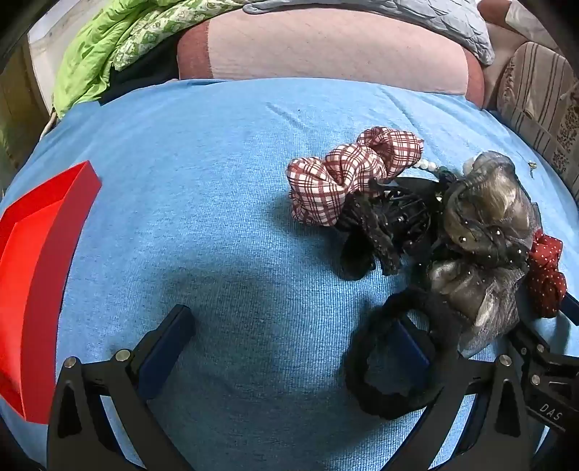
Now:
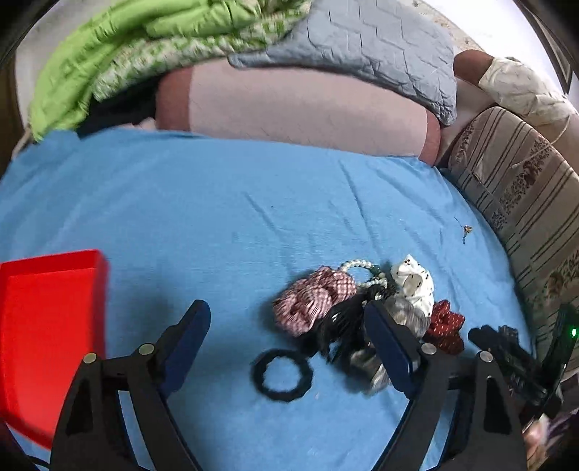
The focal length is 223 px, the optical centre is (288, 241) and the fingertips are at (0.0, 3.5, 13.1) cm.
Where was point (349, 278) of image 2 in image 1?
[411, 135]
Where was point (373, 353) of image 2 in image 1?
[467, 269]
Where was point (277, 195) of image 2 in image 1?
[304, 102]
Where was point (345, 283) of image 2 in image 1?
[405, 141]
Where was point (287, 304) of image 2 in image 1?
[310, 164]
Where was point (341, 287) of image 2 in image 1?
[398, 145]
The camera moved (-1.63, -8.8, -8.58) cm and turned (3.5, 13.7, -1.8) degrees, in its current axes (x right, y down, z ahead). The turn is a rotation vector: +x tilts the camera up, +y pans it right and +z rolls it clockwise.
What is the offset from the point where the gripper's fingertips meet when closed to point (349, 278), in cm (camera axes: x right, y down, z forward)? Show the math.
Same point in image 1: (411, 135)
Lens distortion: too large to triangulate
Estimated depth ≈ 20.8 cm
Right of the camera ≈ 5.9 cm
Down from the camera ≈ 3.6 cm
Offset = (right, down, depth) − fingertips = (5.9, 3.6, 20.8) − (0.0, 3.5, 13.1) = (5.9, 0.1, 7.7) cm
Between the fingers? no
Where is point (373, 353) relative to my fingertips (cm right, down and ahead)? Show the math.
Same point in image 1: (467, 269)
Lens distortion: too large to triangulate
Estimated depth ≈ 18.1 cm
Right of the camera ≈ 8.1 cm
Down from the camera ≈ 10.6 cm
Offset = (right, down, depth) − fingertips = (8.1, 10.6, 18.1) − (0.0, 3.5, 13.1) = (8.1, 7.1, 5.0) cm
Between the fingers? no
